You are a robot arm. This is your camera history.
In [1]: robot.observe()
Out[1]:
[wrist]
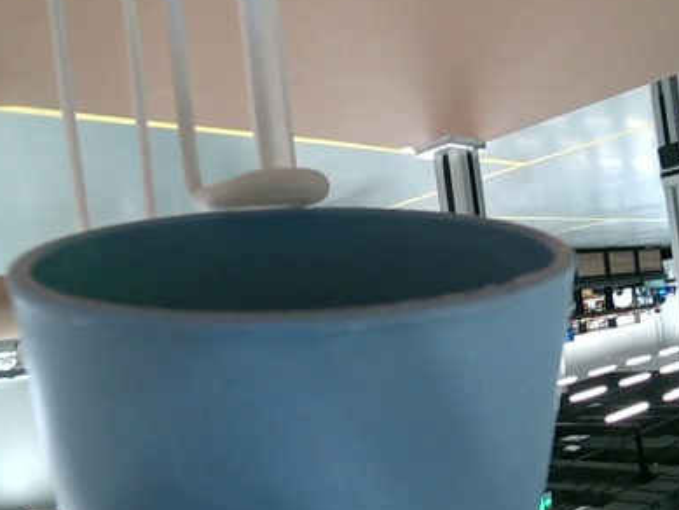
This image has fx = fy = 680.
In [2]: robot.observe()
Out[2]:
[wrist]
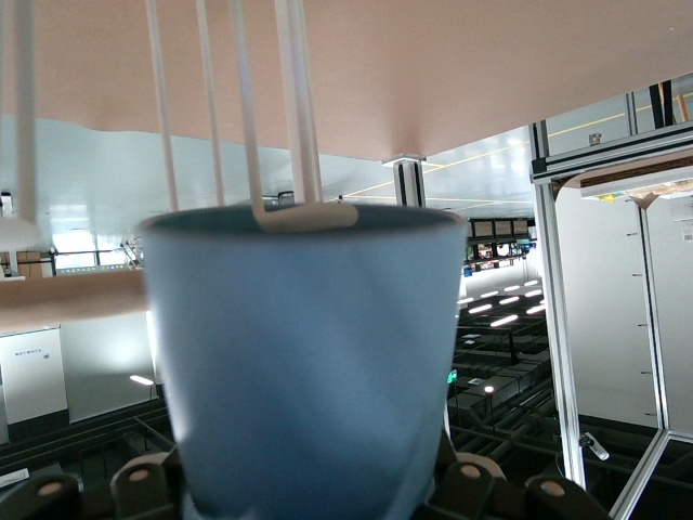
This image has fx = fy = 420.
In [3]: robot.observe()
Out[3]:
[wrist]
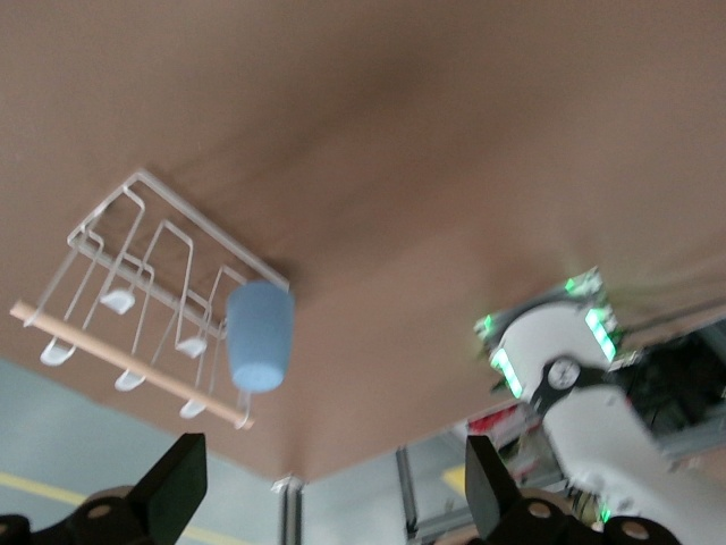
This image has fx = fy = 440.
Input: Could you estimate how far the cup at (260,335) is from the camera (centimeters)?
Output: 46.2 cm
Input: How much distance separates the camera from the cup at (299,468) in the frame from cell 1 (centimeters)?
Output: 7.7 cm
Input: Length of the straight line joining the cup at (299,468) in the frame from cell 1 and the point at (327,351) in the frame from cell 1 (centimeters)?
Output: 1.5 cm
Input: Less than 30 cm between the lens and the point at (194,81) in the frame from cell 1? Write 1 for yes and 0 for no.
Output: 0
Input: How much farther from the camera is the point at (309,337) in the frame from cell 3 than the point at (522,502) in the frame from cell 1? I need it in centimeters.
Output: 56.4 cm
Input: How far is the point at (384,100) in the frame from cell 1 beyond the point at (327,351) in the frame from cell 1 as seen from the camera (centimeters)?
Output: 49.7 cm
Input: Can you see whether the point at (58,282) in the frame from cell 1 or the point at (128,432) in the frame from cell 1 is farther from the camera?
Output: the point at (58,282) in the frame from cell 1
